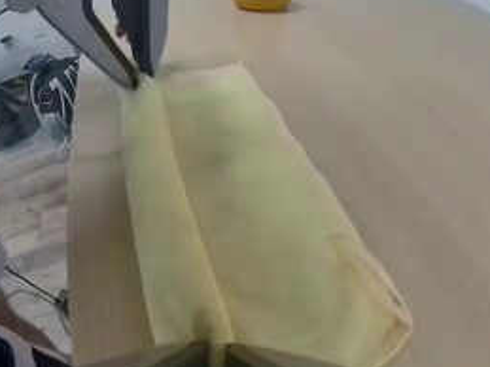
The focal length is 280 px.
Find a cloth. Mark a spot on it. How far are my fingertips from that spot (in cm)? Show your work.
Where the fingertips would meet: at (203, 337), depth ≈ 10.7 cm
Cloth: at (250, 250), depth ≈ 15.4 cm
Ahead = object depth - fingertip depth = 15.4 - 10.7 = 4.7 cm
Right of the fingertips ≈ 2.3 cm
Down from the fingertips ≈ -2.7 cm
Straight-line distance = √(ahead² + right² + down²) = √(4.7² + 2.3² + (-2.7)²) = 5.9 cm
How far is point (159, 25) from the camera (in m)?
0.21
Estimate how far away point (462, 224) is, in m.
0.15
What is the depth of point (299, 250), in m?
0.15
